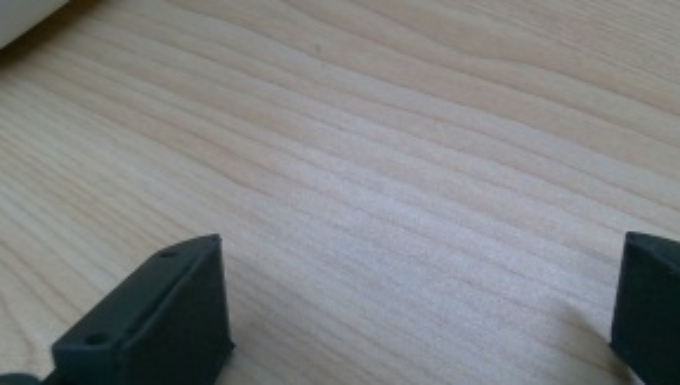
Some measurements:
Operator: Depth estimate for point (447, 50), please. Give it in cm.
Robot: It's 14.8 cm away.
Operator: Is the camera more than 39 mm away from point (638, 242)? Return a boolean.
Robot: True
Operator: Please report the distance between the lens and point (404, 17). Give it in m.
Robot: Roughly 0.157 m.
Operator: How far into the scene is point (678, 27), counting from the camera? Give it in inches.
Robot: Maybe 6.0 in.
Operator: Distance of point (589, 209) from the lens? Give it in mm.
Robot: Estimated at 118 mm.
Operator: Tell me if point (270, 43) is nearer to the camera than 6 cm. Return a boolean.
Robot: False
